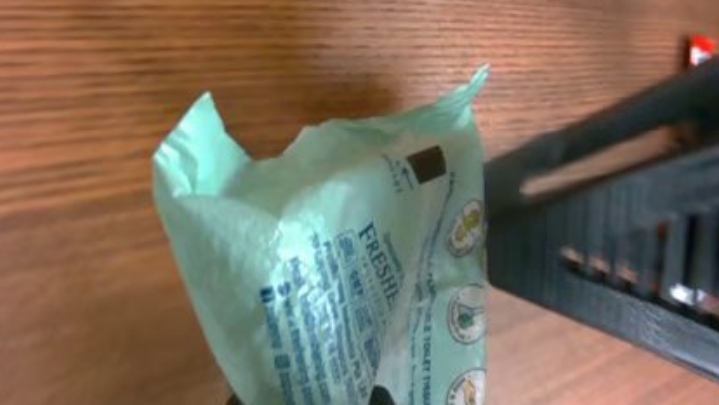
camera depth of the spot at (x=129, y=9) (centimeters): 14
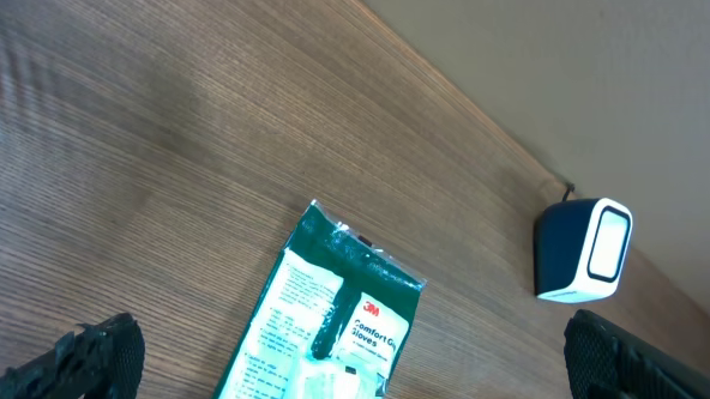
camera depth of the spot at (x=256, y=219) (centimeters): 30
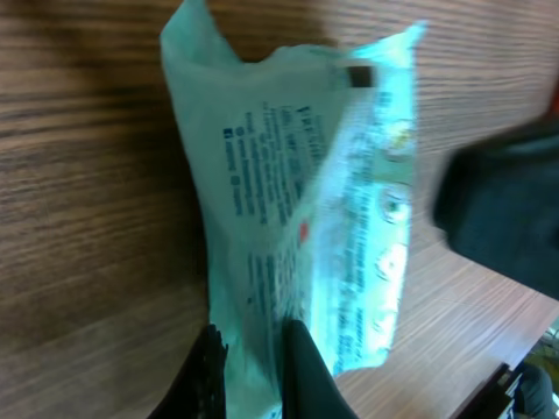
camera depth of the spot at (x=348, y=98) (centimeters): 9
